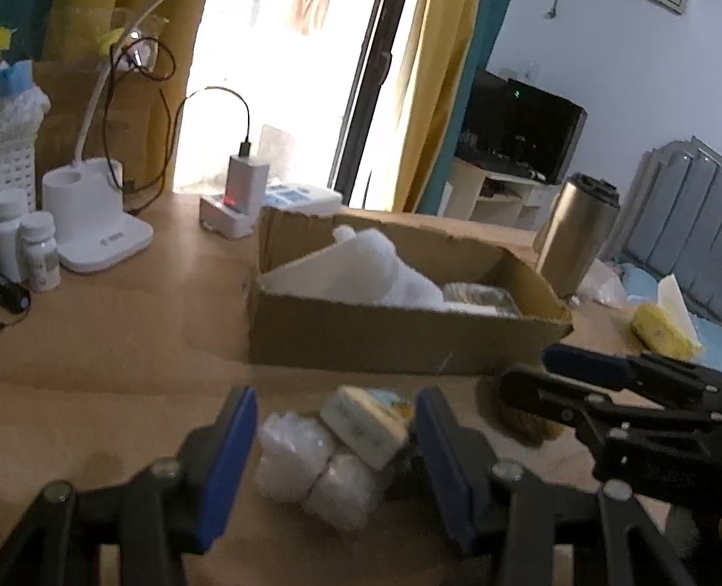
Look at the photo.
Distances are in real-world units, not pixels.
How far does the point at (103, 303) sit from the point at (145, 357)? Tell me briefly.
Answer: It's about 7.2 cm.
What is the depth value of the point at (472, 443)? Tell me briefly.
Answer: Roughly 9.1 cm from the viewpoint.
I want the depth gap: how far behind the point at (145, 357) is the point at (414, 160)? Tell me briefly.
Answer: The point at (414, 160) sits 84.9 cm further back.
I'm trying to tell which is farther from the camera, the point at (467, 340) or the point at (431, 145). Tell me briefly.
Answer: My answer is the point at (431, 145).
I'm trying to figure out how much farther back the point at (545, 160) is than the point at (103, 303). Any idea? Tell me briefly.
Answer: The point at (545, 160) is farther by 145.1 cm.
